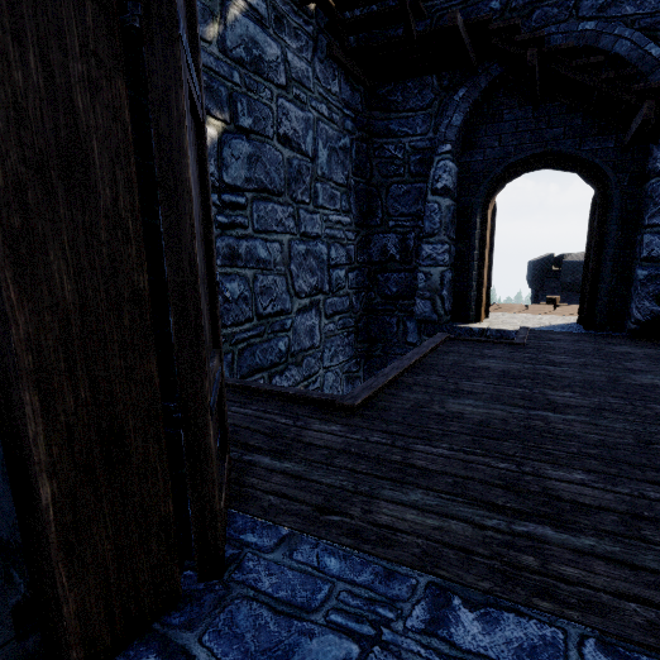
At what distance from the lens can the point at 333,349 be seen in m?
6.93

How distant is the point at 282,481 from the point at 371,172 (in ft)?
21.3

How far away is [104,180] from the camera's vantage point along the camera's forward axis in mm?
1109

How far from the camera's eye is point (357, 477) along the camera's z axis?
2148mm

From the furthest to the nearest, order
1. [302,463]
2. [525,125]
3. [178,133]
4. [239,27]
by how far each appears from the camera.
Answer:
[525,125] → [239,27] → [302,463] → [178,133]

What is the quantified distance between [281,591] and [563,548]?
1134 mm

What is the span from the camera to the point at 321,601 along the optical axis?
4.52ft

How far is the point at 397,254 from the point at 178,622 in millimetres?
6848

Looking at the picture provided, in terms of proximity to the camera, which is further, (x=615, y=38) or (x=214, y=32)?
(x=615, y=38)

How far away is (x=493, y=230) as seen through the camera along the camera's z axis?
7486 millimetres

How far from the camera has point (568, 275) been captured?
23050 millimetres

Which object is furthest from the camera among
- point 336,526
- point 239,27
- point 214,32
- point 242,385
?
point 239,27

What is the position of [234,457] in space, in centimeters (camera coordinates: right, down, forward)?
(-56, 76, 242)

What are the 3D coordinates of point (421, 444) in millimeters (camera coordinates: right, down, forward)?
(588, 732, 2512)

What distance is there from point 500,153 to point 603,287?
9.16 ft

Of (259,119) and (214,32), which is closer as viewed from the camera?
(214,32)

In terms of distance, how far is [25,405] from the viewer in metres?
0.98

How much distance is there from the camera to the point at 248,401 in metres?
3.34

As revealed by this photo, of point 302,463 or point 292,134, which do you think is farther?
point 292,134

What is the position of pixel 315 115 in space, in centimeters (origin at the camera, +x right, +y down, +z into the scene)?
(-19, -305, 596)

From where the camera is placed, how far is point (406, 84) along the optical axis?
6.98 meters

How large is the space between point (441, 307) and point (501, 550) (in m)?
5.79

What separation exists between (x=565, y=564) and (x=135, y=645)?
153 cm
